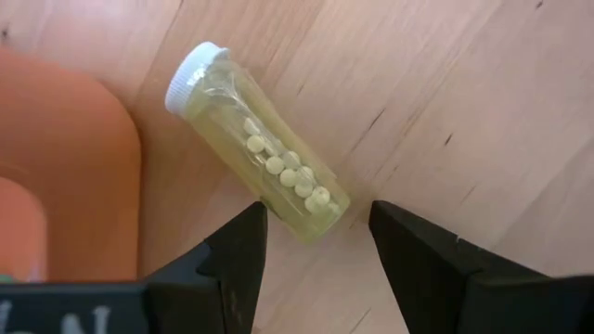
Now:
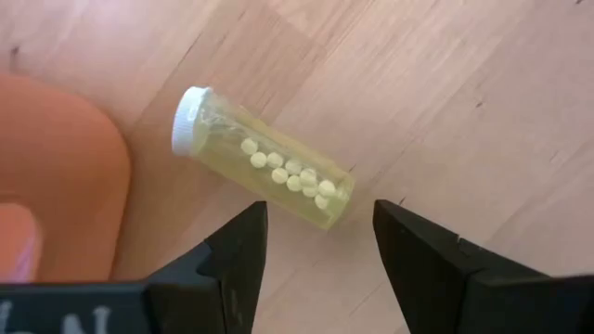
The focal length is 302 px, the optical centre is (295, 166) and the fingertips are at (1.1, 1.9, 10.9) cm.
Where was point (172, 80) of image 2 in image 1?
[166, 42]
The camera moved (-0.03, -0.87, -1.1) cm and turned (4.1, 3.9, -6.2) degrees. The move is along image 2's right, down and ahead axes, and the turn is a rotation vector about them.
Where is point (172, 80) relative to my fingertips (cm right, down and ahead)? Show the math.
Match in image 1: (166, 42)
Lens distortion: small
With the camera's turn undone = (166, 42) rotated by (-4.1, -3.9, 6.2) degrees = (158, 49)
Disparity in y = 49 - 80 = -31 px
Pixels from centre = 49 - 166 = -117 px
Depth = (focal length · move down - pixels from centre · move ahead) / disparity = (302 · (-0.87) - (-117) · (-1.1)) / (-31) = (-262.74 - 128.7) / (-31) = -391.44 / (-31) = 12.6 cm
Right of the camera = (x - centre x) · depth / focal length = (172 - 295) · 12.6 / 302 = -5.1 cm
Down from the camera = (y - centre y) · depth / focal length = (80 - 166) · 12.6 / 302 = -3.6 cm
From the fingertips = (right, down, depth) - fingertips = (-5.1, -3.6, 12.6) - (1.1, 1.9, 10.9) = (-6.2, -5.5, 1.7) cm
Between the fingers? no
